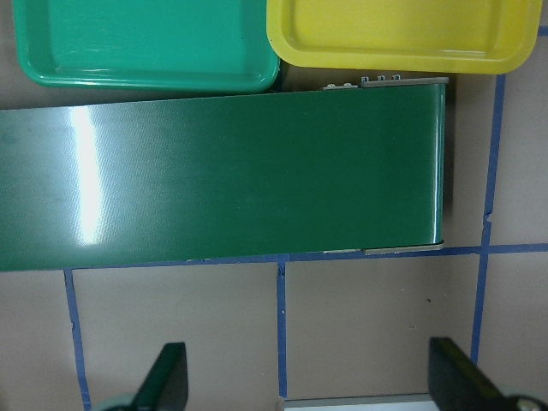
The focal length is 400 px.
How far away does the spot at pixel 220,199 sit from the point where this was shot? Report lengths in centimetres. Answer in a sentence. From the lens, the spot at pixel 220,199 is about 37.0 centimeters away.
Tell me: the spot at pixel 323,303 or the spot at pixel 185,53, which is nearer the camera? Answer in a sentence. Out of the spot at pixel 323,303 and the spot at pixel 185,53, closest to the camera is the spot at pixel 185,53.
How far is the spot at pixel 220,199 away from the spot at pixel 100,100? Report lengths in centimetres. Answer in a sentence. Measured in 3D, the distance from the spot at pixel 220,199 to the spot at pixel 100,100 is 17.4 centimeters.
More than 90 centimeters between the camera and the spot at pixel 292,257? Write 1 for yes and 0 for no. 0
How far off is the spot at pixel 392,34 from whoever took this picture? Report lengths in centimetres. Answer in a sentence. From the viewpoint of this photo, the spot at pixel 392,34 is 40.6 centimeters away.
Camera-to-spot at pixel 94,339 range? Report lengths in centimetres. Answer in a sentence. The spot at pixel 94,339 is at a depth of 47.5 centimeters.
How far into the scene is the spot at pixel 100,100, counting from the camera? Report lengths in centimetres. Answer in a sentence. Measured from the camera, the spot at pixel 100,100 is 41.5 centimeters away.
